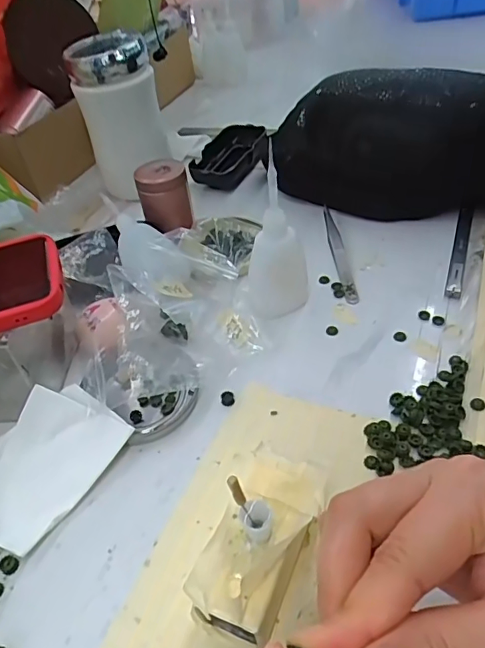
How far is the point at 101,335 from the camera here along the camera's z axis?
14.03 inches

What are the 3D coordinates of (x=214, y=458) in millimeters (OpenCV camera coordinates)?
(-16, 80, 301)

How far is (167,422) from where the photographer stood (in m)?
0.324

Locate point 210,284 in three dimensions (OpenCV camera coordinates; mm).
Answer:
(-25, -31, 402)

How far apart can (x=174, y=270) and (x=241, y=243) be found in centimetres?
7.0

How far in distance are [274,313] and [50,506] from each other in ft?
0.644

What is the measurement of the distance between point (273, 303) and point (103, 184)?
0.265 meters

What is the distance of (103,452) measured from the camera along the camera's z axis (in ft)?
0.983

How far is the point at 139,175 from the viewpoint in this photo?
0.436 meters

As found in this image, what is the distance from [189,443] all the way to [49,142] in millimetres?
371

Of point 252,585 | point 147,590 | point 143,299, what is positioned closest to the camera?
point 252,585

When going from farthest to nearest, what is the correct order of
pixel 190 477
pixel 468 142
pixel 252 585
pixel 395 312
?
pixel 468 142 > pixel 395 312 > pixel 190 477 > pixel 252 585

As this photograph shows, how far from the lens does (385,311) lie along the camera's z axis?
1.226 feet

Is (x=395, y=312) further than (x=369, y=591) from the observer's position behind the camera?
Yes

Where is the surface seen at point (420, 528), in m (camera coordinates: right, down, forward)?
(0.058, 0.066, 0.165)

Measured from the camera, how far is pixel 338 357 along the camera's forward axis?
1.151ft

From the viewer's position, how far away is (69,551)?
0.269 m

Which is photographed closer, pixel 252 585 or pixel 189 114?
pixel 252 585

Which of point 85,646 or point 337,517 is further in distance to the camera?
point 85,646

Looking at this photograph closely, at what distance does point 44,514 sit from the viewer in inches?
11.00

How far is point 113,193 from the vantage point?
1.760 ft

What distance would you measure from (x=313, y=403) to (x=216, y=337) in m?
0.089

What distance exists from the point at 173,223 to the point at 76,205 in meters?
0.145
